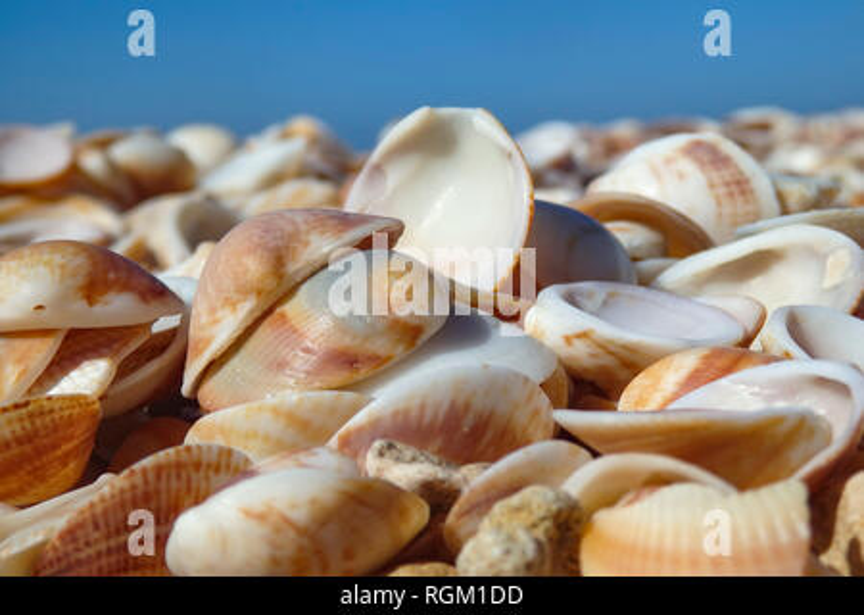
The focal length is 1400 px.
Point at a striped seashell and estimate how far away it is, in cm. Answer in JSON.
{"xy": [139, 506], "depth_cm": 14.6}
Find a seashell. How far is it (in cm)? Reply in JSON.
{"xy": [709, 439], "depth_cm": 14.5}
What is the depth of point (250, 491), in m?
0.137
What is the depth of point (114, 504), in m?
0.145
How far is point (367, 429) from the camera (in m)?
0.154
